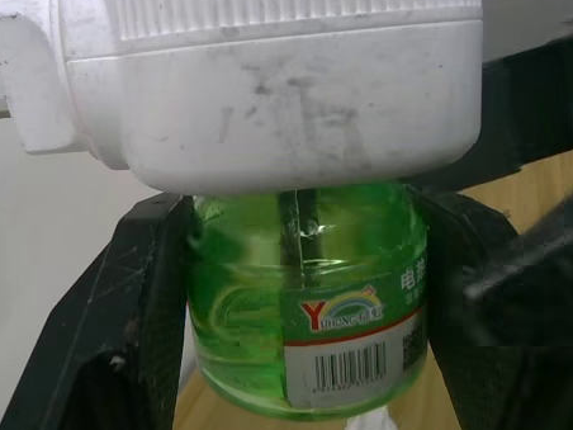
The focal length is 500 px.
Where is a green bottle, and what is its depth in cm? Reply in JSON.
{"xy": [306, 283], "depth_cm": 6.9}
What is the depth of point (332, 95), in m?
0.055
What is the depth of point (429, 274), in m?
0.079
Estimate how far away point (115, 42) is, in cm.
5.9
